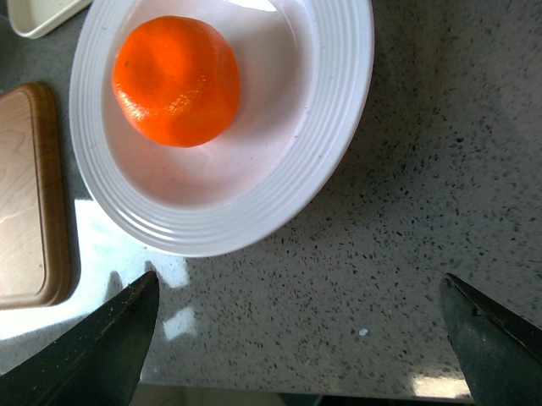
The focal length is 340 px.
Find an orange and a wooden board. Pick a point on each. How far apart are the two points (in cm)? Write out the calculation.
Orange: at (175, 72), depth ≈ 17.5 cm
Wooden board: at (35, 261), depth ≈ 31.1 cm
Gap in the image plane ≈ 20.9 cm
Depth gap = 31.1 − 17.5 = 13.6 cm
Distance = √(gap in the image plane² + depth gap²) = √(20.9² + 13.6²) = 24.9 cm
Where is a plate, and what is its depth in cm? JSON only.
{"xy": [209, 199], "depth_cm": 21.2}
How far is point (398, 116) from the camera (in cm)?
18.7
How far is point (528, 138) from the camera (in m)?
0.163
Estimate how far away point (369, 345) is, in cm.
19.3
